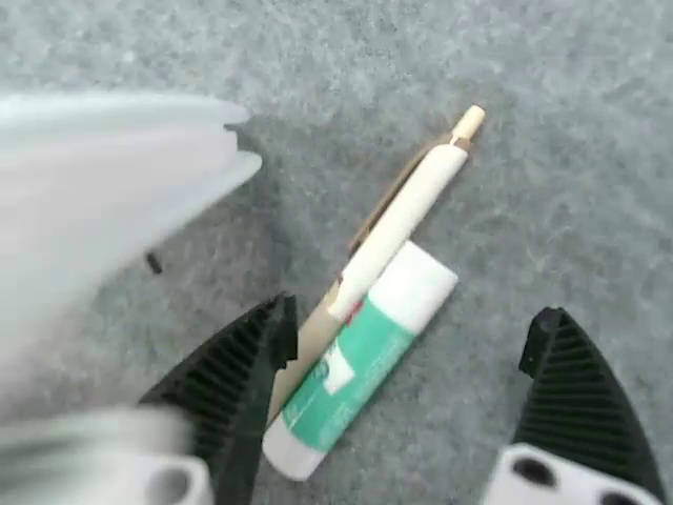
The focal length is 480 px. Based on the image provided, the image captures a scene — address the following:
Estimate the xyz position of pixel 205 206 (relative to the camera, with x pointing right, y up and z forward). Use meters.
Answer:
(-0.040, 0.014, 0.154)

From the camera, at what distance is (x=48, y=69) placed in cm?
15.9

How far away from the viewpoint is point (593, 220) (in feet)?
0.49

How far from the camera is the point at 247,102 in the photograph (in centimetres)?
15.5

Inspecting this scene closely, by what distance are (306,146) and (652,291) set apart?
118mm

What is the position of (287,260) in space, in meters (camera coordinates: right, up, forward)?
(-0.014, -0.004, 0.158)

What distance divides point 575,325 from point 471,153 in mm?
62

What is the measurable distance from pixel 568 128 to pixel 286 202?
0.09 meters

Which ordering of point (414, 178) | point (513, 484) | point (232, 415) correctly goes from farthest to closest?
1. point (414, 178)
2. point (232, 415)
3. point (513, 484)

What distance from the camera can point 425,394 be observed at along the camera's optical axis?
15.8cm

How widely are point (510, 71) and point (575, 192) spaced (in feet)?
0.14

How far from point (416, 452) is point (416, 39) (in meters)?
0.13

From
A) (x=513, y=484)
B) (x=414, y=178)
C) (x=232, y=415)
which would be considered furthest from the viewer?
(x=414, y=178)

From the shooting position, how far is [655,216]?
148 millimetres

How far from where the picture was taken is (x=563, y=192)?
0.15 m

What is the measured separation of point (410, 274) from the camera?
14.4 centimetres

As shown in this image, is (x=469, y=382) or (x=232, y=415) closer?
(x=232, y=415)

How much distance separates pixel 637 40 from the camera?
0.14 metres

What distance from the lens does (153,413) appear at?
0.09m

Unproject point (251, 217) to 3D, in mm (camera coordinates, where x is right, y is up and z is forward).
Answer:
(-26, 10, 158)

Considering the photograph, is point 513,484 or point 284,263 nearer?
point 513,484

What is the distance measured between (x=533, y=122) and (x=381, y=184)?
50 mm

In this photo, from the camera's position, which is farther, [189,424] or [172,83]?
[172,83]
